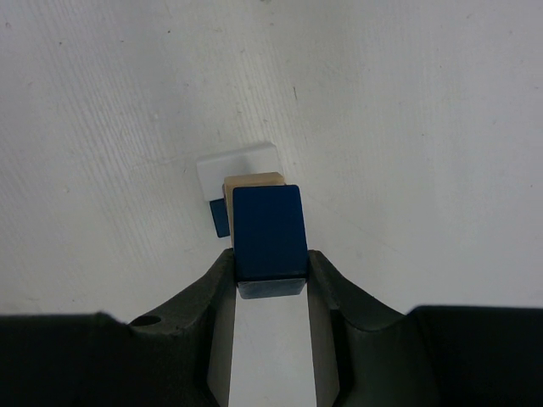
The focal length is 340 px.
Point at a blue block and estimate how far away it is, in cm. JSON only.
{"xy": [270, 245], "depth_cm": 13.4}
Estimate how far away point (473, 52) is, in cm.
25.7
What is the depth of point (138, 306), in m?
0.266
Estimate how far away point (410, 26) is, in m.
0.241
